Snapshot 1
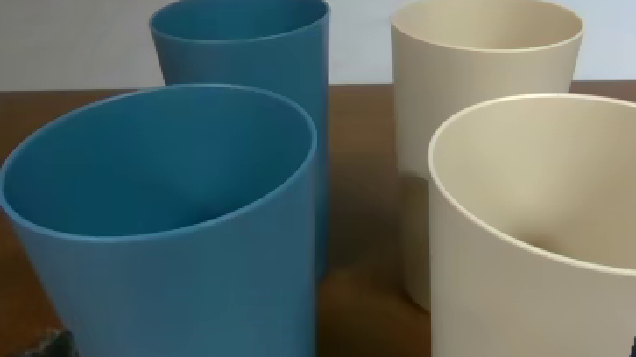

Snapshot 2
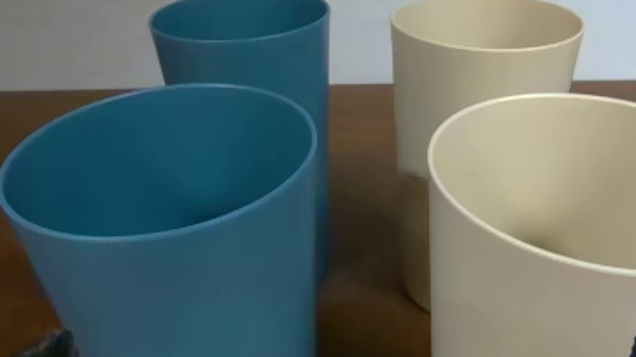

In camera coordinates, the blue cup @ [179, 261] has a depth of 13.7 cm.
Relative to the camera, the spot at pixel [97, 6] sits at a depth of 60.4 cm.
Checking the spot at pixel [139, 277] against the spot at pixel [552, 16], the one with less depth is the spot at pixel [139, 277].
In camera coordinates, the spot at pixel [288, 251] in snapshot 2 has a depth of 15.7 cm.
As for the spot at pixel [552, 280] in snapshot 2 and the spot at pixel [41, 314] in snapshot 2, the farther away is the spot at pixel [41, 314] in snapshot 2.
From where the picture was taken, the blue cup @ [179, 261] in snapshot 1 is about 13.7 cm away.
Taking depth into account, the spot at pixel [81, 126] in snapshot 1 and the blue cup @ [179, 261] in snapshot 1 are 7.5 cm apart.
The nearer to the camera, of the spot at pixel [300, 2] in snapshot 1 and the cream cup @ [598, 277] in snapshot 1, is the cream cup @ [598, 277] in snapshot 1.
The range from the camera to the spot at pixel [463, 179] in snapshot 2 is 18.0 cm.
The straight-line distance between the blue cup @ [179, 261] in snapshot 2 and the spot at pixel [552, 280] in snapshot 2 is 8.4 cm.
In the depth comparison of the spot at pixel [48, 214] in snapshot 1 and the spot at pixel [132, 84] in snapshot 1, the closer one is the spot at pixel [48, 214] in snapshot 1.
